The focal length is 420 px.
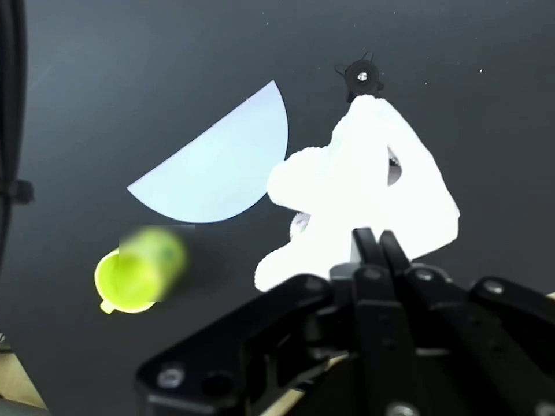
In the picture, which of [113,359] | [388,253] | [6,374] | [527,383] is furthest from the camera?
[6,374]

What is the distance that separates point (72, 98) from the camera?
0.600 m

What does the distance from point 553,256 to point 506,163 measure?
15.3 centimetres

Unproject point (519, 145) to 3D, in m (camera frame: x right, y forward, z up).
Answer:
(0.319, 0.545, 0.083)

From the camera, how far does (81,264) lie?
2.182ft

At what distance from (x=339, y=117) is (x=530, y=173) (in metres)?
0.267

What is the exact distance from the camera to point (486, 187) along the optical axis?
1.848ft

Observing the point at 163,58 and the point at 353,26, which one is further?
the point at 163,58

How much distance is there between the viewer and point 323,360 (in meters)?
0.123

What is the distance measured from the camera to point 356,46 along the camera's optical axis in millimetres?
538

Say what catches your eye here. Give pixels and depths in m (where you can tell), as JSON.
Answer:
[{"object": "cup", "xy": [136, 274], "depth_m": 0.594}, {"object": "cloth", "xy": [354, 190]}]

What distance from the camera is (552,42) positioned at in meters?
0.510

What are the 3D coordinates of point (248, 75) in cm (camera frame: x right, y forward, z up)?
(-3.7, 56.3, 17.5)

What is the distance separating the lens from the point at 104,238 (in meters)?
0.649

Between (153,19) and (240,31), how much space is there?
114 millimetres

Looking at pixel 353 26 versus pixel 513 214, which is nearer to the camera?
pixel 353 26

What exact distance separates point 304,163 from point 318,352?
117mm

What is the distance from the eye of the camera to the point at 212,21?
1.809ft
